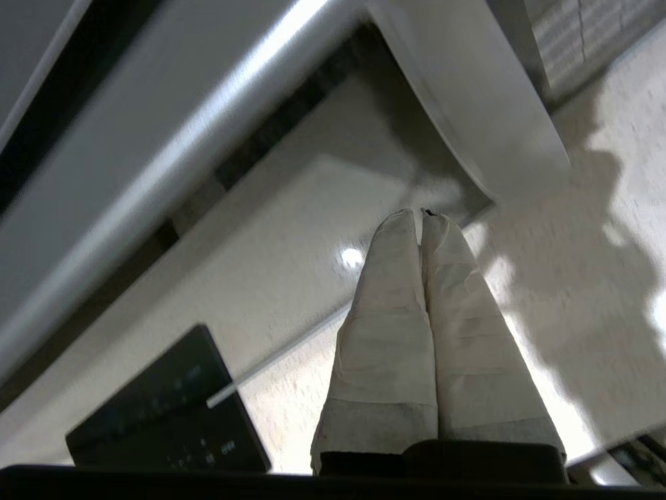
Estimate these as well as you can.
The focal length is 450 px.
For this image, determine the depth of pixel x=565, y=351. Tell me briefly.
About 301 mm.
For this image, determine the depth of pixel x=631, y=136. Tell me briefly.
About 273 mm.
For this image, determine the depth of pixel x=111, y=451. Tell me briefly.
About 588 mm.
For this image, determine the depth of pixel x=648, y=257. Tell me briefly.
About 271 mm.
